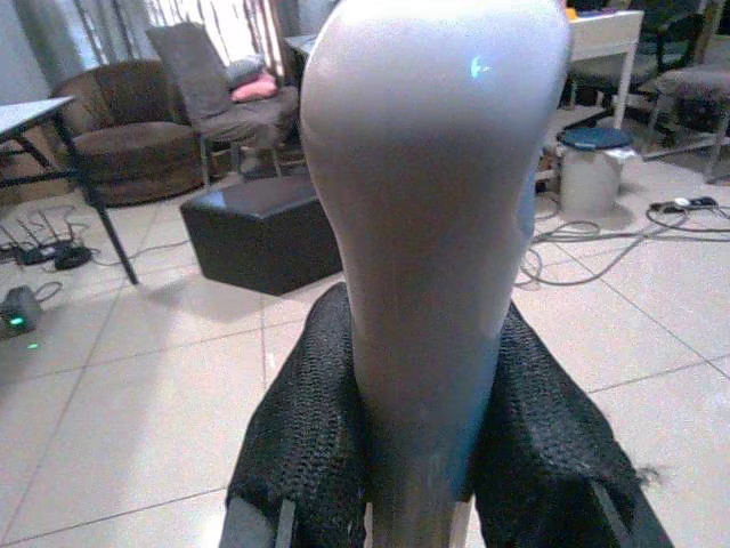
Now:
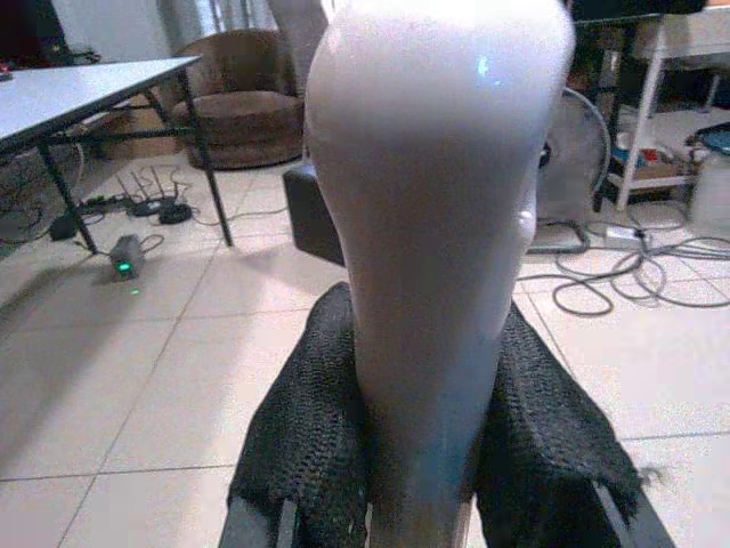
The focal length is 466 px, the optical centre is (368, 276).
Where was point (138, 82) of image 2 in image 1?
[9, 128]
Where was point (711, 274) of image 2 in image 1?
[581, 254]
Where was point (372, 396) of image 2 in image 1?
on the gripper
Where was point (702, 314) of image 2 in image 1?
[575, 291]
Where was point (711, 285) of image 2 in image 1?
[580, 264]
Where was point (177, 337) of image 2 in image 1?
[85, 385]
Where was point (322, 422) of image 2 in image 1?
on the gripper
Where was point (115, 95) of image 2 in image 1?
out of view
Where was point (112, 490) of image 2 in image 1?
out of view
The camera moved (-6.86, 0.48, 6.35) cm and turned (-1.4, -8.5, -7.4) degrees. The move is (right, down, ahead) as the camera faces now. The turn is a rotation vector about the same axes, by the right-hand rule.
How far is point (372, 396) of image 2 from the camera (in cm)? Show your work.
Match in image 1: it moves with the camera, so can't triangulate
Depth by eye ~ 5.9 cm
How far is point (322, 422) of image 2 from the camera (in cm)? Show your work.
Match in image 1: it moves with the camera, so can't triangulate
Depth by eye ~ 5.8 cm
